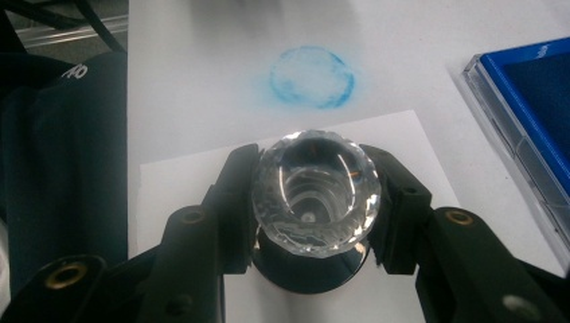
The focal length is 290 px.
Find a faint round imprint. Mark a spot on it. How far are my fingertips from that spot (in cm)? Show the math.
Where the fingertips would meet: at (307, 178), depth ≈ 11.2 cm
Faint round imprint: at (311, 80), depth ≈ 16.9 cm
Forward = object depth - fingertip depth = 16.9 - 11.2 = 5.7 cm
Right of the fingertips ≈ 0.7 cm
Down from the fingertips ≈ -5.3 cm
Total distance = √(forward² + right² + down²) = √(5.7² + 0.7² + (-5.3)²) = 7.8 cm
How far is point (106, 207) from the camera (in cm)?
16.1
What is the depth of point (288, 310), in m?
0.120
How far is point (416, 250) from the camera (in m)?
0.078
